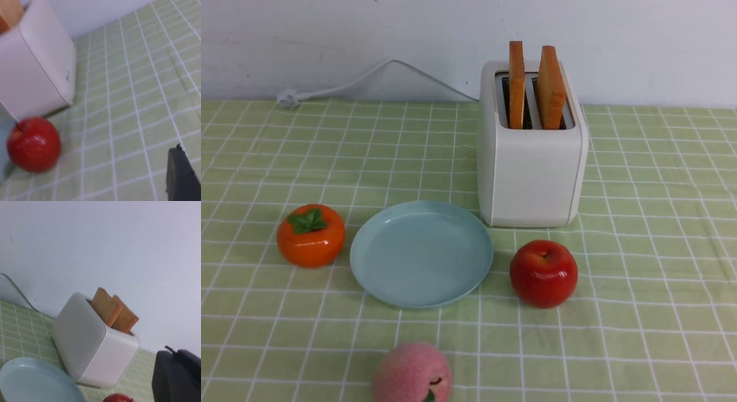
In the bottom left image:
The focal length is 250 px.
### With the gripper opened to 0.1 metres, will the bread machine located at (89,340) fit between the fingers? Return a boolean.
False

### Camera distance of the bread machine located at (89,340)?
Roughly 56.5 centimetres.

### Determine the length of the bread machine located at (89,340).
Roughly 24.0 centimetres.

